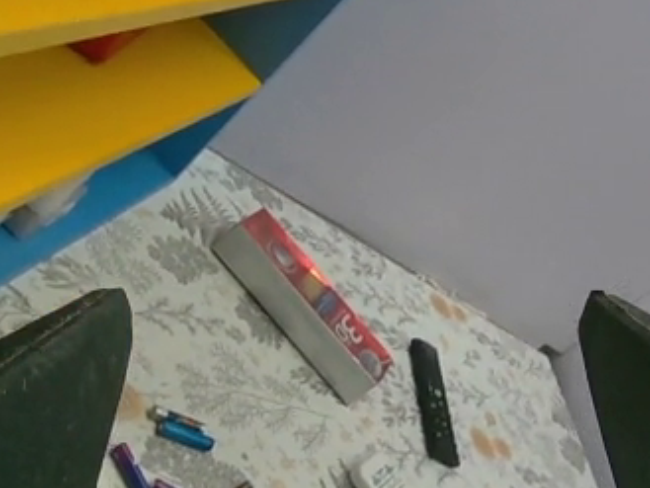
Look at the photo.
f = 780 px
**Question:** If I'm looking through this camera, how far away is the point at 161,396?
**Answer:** The depth is 57.6 centimeters.

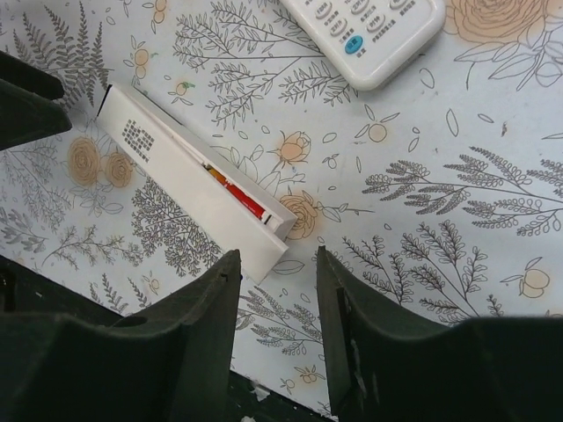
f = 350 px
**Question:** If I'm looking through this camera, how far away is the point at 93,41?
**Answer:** The depth is 25.7 centimeters.

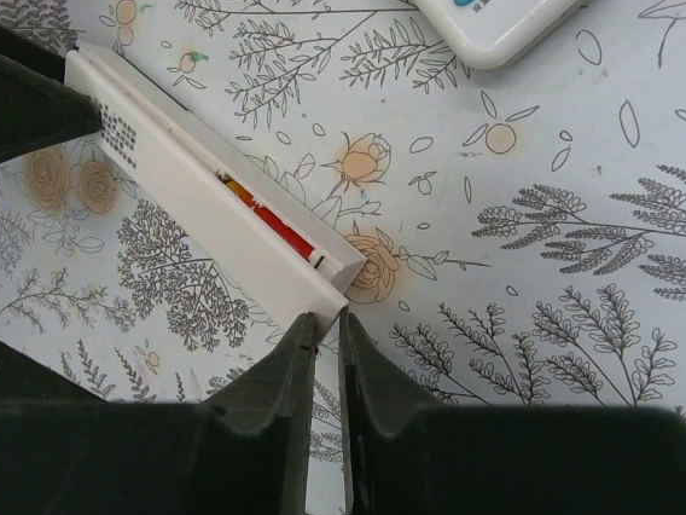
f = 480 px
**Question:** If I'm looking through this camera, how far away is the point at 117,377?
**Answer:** The depth is 24.7 centimeters.

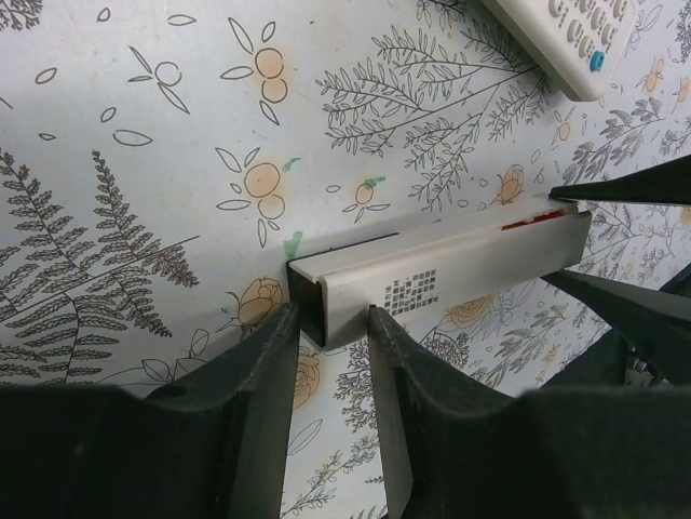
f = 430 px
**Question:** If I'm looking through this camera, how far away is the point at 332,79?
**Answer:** The depth is 14.6 centimeters.

